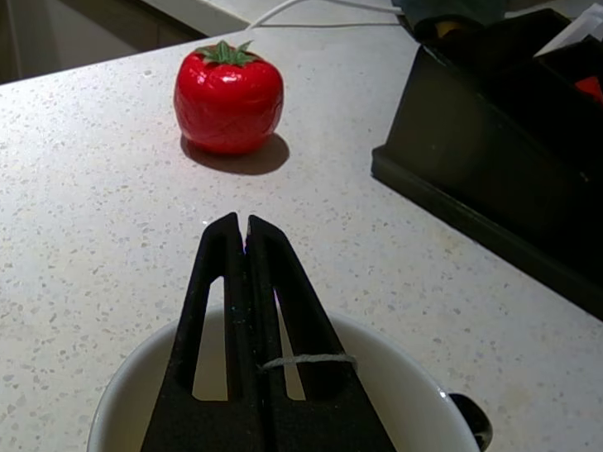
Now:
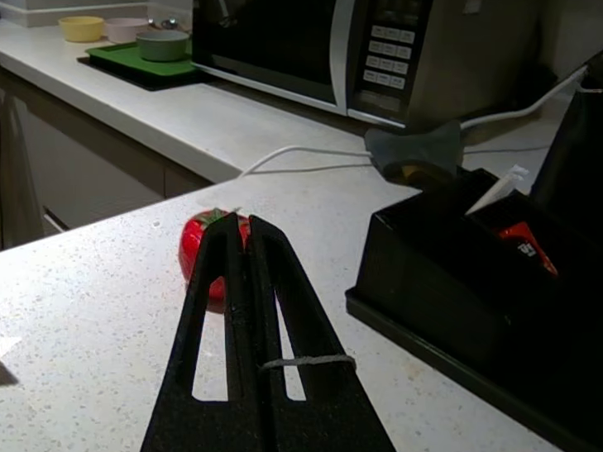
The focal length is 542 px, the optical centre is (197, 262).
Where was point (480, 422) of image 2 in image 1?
[529, 302]
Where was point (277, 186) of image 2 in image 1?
[290, 41]
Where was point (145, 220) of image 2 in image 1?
[134, 68]
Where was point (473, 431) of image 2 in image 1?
[521, 311]
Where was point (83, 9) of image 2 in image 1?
out of view
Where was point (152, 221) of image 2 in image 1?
[142, 69]
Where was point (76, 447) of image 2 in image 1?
[42, 312]
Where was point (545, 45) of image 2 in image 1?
out of view
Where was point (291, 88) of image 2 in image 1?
out of view
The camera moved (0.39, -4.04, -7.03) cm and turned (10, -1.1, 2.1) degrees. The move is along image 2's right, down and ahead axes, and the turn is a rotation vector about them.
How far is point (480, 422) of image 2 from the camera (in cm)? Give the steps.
Match in image 1: (529, 302)
Lens distortion: small
Without the rotation = (529, 302) rotated by (-10, 1.1, -2.1) degrees = (556, 387)
Disparity in x = 556 − 480 = 76 px
Pixels from centre = 556 − 197 = 359 px
Depth = (focal length × move right − pixels from centre × move ahead) / disparity = (542 × 0.39 − 359 × (-7.03)) / 76 = (211.38 − (-2523.77)) / 76 = 2735.15 / 76 = 36.0 cm
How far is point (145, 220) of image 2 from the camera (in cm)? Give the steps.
Match in image 1: (134, 68)
Lens distortion: small
Without the rotation = (134, 68) rotated by (-10, 1.1, -2.1) degrees = (142, 172)
Disparity in y = 172 − 220 = -48 px
Pixels from centre = 172 − 262 = -90 px
Depth = (focal length × move down − pixels from centre × move ahead) / disparity = (542 × (-4.04) − (-90) × (-7.03)) / (-48) = (-2189.68 − 632.7) / (-48) = -2822.38 / (-48) = 58.8 cm
